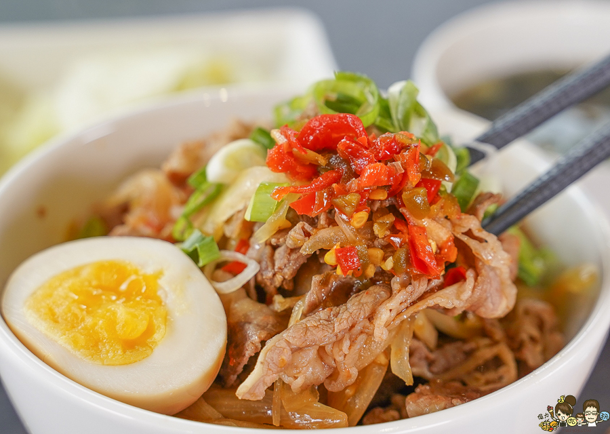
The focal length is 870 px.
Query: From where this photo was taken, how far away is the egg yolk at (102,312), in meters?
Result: Roughly 0.213 m.
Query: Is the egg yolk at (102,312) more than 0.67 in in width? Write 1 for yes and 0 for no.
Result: 1
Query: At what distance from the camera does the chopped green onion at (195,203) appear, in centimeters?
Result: Maybe 24.9 cm.
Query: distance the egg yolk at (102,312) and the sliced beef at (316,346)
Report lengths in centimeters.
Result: roughly 5.4 cm
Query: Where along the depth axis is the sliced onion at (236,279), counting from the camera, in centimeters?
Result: Somewhere near 22.5 cm.
